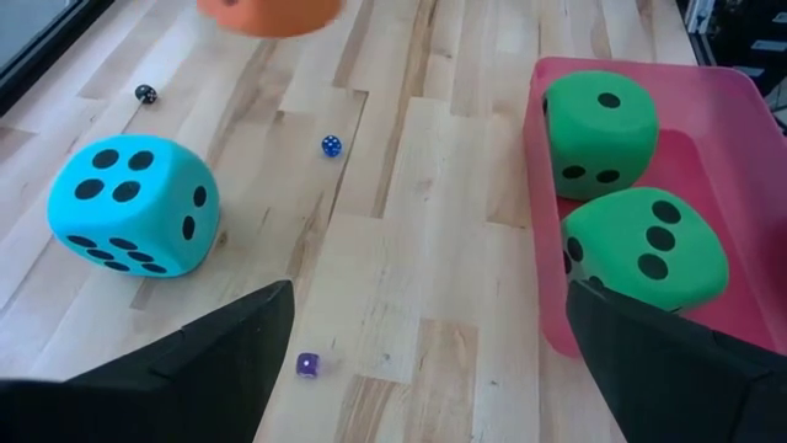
[request] Is the pink tray at (719, 160) farther from the camera or closer to it than the green die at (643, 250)?
[reply] farther
[request] The pink tray at (719, 160): move left or right to align with the gripper?
[reply] left
[request] Quick check: is the green die on the right side of the gripper?
[reply] yes
[request] For the green die to reach the pink tray at (719, 160), which vertical direction in the image does it need to move?
[reply] up
